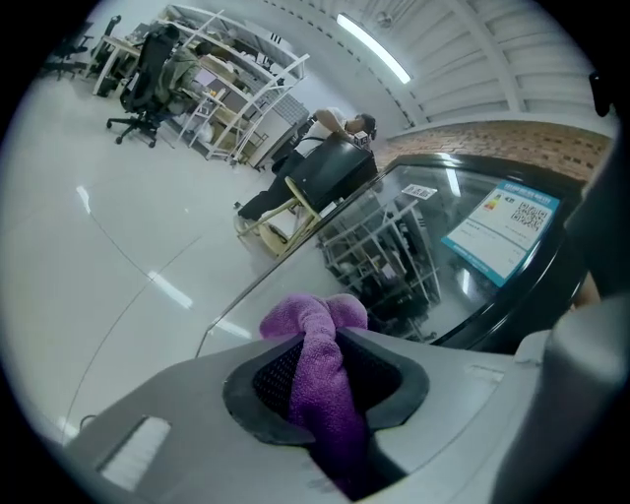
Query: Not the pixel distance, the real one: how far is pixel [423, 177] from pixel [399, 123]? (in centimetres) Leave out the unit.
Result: 309.4
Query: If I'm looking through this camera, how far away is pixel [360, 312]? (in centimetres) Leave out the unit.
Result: 11.1
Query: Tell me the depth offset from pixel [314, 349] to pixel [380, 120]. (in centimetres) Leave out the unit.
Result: 198.0
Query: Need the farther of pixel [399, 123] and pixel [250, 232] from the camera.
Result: pixel [399, 123]
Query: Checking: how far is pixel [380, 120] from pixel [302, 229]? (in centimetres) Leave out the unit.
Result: 274.2
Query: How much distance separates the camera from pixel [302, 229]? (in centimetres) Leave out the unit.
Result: 111.2
